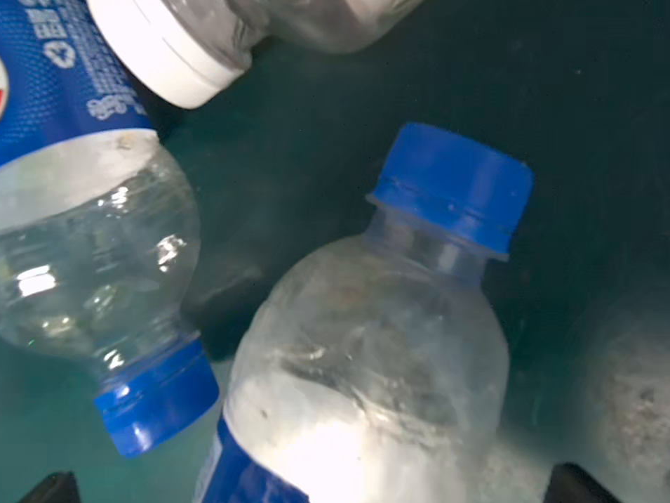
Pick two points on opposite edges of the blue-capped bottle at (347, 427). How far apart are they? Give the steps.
Physical size ~ 5.0 cm
Edge pixels: (228, 385), (480, 474)
Size in pixels = sqrt((480 - 228)**2 + (474 - 385)**2) = 267 px
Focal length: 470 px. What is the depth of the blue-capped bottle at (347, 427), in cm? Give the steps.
Distance = focal length * physical size / size in pixels = 470 * 5.0 / 267 = 8.8 cm
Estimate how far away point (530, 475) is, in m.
0.125
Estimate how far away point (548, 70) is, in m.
0.117
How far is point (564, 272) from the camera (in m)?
0.119
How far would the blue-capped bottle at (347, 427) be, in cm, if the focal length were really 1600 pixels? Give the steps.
Distance = focal length * physical size / size in pixels = 1600 * 5.0 / 267 = 30.0 cm
